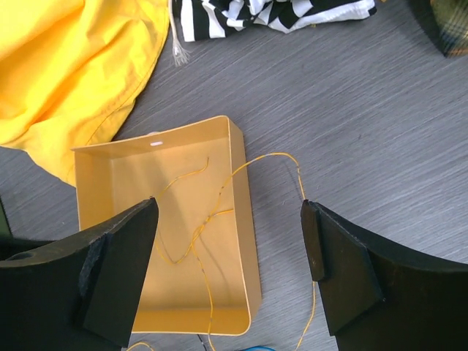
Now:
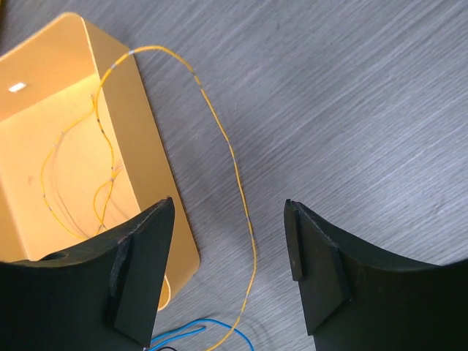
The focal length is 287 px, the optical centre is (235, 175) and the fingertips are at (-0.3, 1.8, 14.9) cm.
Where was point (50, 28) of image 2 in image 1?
[206, 121]
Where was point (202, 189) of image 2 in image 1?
[281, 243]
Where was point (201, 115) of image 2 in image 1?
[289, 188]
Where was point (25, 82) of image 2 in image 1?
[163, 141]
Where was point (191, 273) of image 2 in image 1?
[258, 308]
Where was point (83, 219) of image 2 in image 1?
[172, 247]
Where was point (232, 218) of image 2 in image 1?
[300, 270]
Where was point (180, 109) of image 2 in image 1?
[273, 180]
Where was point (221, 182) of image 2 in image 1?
[297, 241]
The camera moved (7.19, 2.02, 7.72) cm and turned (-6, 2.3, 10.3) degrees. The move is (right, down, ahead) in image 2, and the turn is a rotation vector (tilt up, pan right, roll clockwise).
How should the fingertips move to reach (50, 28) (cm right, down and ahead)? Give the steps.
Match in image 1: (206, 121)
Lens distortion: small
Without the rotation = (206, 121) rotated by (6, -2.3, -10.3) degrees = (181, 96)
Parallax in x = 181 - 50 = 131 px
Pixels from centre = 181 - 235 = -54 px
Depth = (focal length × move right - pixels from centre × move ahead) / parallax = (287 × 7.19 - (-54) × 7.72) / 131 = (2063.53 - (-416.88)) / 131 = 2480.41 / 131 = 18.9 cm
Right of the camera ≈ -12.4 cm
Down from the camera ≈ -9.8 cm
Offset = (right, down, depth) - fingertips = (-12.4, -9.8, 18.9) - (-0.3, 1.8, 14.9) = (-12.1, -11.6, 4.0) cm
Would the fingertips close on that exact spot? no
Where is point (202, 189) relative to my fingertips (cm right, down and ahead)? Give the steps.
Match in image 1: (281, 243)
Lens distortion: small
Without the rotation = (281, 243) rotated by (6, -2.3, -10.3) degrees = (277, 204)
Parallax in x = 277 - 202 = 75 px
Pixels from centre = 277 - 235 = 42 px
Depth = (focal length × move right - pixels from centre × move ahead) / parallax = (287 × 7.19 - 42 × 7.72) / 75 = (2063.53 - 324.24) / 75 = 1739.29 / 75 = 23.2 cm
Right of the camera = (x - centre x) × depth / focal length = (202 - 235) × 23.2 / 287 = -2.7 cm
Down from the camera = (y - centre y) × depth / focal length = (189 - 175) × 23.2 / 287 = 1.1 cm
Offset = (right, down, depth) - fingertips = (-2.7, 1.1, 23.2) - (-0.3, 1.8, 14.9) = (-2.4, -0.7, 8.3) cm
Would the fingertips close on that exact spot? no
